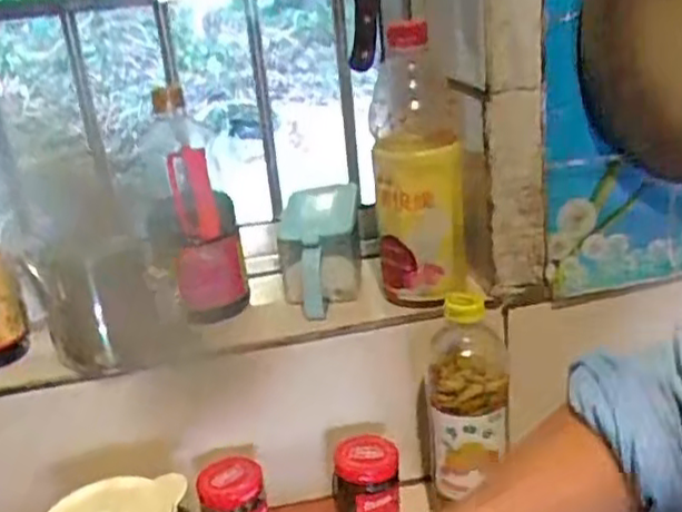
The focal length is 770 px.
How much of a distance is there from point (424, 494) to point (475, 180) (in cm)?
34.2

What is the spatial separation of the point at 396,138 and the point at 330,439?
1.118 feet

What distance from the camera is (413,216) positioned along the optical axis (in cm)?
87.4

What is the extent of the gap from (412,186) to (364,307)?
15.3 centimetres

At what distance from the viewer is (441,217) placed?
0.879 metres

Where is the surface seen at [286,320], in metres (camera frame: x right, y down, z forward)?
(-0.063, 0.074, 0.890)

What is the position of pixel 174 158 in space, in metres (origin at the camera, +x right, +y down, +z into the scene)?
(-0.164, -0.096, 0.754)

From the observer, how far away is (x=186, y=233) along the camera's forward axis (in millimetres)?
814

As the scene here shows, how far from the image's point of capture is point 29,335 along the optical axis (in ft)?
2.760

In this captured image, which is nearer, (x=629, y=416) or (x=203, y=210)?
(x=629, y=416)

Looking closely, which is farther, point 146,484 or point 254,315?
point 254,315

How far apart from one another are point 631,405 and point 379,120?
461 millimetres

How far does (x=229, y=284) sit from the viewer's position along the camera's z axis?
85.1 centimetres

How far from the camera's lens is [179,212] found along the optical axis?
2.616 feet

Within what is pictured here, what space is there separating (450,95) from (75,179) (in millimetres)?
427

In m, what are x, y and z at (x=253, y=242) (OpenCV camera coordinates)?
(-0.117, -0.019, 1.023)

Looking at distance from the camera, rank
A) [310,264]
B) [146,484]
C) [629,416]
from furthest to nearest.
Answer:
[310,264] > [146,484] > [629,416]

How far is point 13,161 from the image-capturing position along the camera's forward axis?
87.5 centimetres

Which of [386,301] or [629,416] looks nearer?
[629,416]

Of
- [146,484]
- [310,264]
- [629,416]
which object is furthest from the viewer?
[310,264]

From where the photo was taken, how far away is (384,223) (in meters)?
0.892

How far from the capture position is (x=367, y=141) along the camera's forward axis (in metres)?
0.837

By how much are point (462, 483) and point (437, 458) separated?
0.038 m
